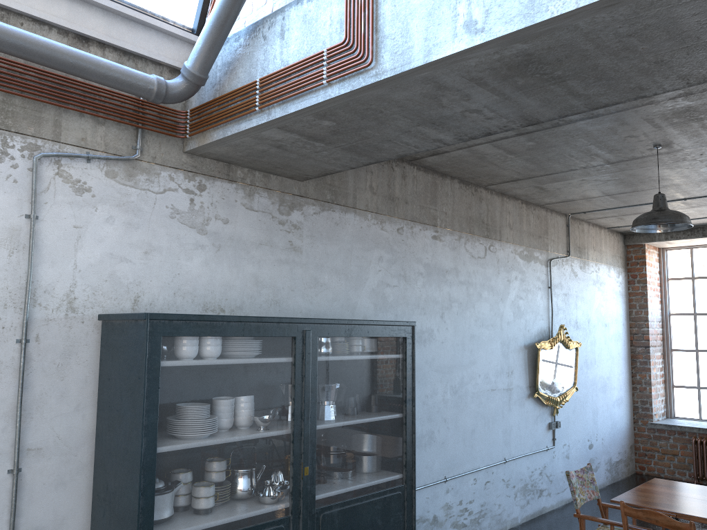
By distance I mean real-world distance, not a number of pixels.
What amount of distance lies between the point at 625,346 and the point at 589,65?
815cm

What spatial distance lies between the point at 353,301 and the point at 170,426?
7.50 feet

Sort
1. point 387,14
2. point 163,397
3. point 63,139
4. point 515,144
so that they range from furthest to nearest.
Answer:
point 515,144, point 63,139, point 163,397, point 387,14

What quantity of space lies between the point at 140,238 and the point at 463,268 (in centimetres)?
373

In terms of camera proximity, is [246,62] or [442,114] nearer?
[442,114]

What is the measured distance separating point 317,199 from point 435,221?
1.66 meters

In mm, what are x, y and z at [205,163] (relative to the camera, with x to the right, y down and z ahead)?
(-1051, -722, 4344)

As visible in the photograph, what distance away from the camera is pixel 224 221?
4.43 m

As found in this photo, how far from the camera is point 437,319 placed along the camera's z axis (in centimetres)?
623

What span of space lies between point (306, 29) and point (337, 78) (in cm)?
46

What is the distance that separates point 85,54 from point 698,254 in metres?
9.97

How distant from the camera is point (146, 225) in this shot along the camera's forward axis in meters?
3.99

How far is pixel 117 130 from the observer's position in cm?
388

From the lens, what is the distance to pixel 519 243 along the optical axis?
7.60 m

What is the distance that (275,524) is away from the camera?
385 centimetres

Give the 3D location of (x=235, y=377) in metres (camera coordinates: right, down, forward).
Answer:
(-0.72, 0.68, 3.73)

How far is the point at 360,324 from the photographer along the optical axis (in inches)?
178

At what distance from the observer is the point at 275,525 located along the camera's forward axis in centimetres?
386

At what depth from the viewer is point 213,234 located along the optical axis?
435 cm

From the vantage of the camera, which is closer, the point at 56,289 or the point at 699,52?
the point at 699,52

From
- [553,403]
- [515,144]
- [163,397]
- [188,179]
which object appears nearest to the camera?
[163,397]

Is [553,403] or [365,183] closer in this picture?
[365,183]

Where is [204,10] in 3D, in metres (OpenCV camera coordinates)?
(-1.05, -1.79, 4.29)
